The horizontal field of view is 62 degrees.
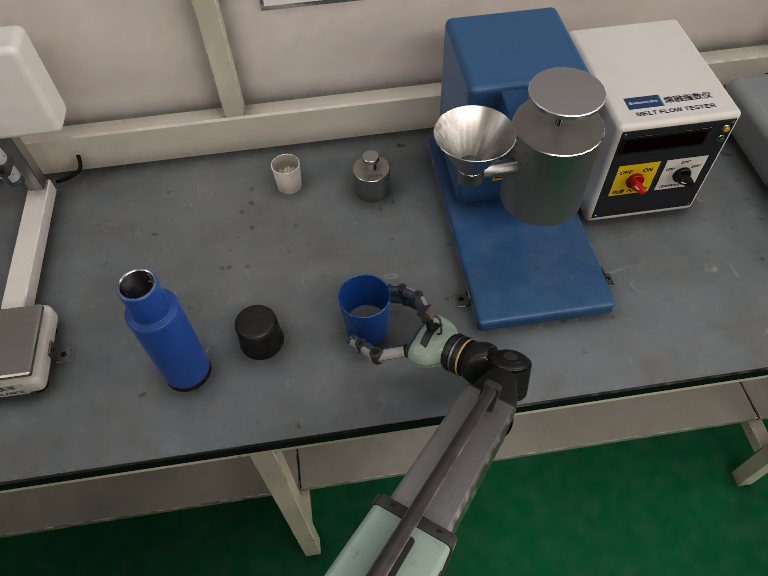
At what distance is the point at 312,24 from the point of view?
3.921 ft

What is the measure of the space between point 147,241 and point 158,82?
31.3 cm

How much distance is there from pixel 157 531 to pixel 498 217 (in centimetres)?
122.9

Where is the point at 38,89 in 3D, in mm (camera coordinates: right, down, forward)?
(-557, -320, 1031)

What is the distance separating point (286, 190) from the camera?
127.3 cm

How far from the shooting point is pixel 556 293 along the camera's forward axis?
1.10 metres

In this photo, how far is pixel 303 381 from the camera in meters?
1.05

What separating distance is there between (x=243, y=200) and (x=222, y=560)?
3.154ft

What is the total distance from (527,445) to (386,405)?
27.85 inches

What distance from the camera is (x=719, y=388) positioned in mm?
1670

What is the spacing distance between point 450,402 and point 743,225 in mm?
675

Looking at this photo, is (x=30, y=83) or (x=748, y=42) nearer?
(x=30, y=83)

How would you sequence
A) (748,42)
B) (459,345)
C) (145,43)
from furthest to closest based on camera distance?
(748,42)
(145,43)
(459,345)

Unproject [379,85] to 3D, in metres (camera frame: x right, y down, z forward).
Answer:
(-0.009, -0.421, 1.330)

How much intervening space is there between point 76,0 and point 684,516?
1808 mm

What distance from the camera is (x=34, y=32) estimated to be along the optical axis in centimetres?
112.9

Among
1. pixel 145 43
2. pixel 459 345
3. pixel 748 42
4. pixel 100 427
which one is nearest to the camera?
pixel 459 345

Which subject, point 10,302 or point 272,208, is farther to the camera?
point 272,208

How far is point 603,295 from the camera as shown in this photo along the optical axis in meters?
1.09

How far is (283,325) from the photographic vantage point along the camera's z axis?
110.8 cm

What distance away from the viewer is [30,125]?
3.538ft

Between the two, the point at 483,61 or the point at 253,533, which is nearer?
the point at 483,61

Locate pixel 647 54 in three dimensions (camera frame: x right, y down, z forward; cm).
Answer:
(46.3, -41.1, 112.6)
